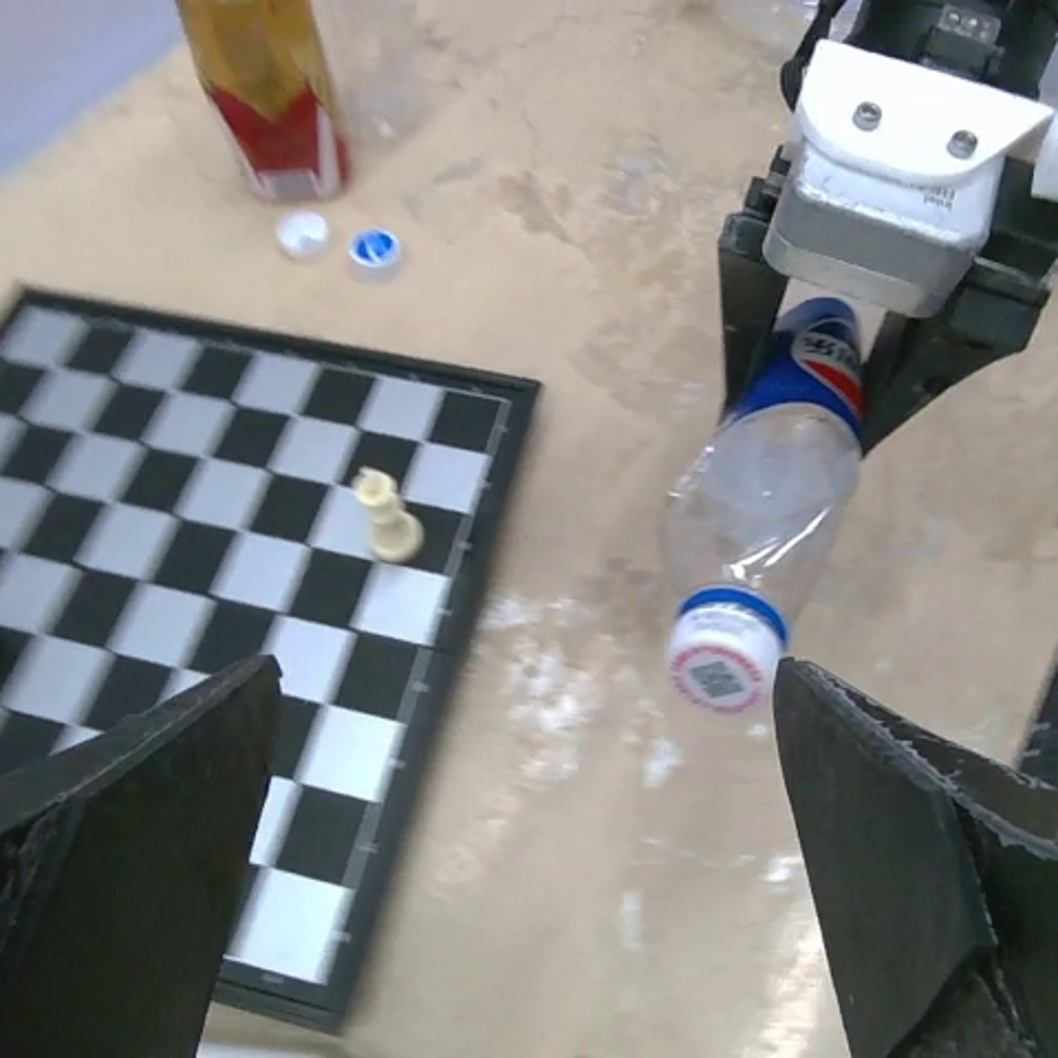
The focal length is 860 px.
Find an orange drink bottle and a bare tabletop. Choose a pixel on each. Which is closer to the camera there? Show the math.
Orange drink bottle: pixel (267, 89), depth ≈ 48.6 cm
Bare tabletop: pixel (580, 177), depth ≈ 56.4 cm
Comparison: 48.6 < 56.4
Closer: orange drink bottle
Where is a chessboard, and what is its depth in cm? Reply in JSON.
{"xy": [184, 574], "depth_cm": 41.1}
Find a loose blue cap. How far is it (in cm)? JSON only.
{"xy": [373, 250], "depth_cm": 51.7}
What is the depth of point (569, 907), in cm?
36.3
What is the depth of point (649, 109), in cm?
59.6
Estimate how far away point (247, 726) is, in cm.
13.1
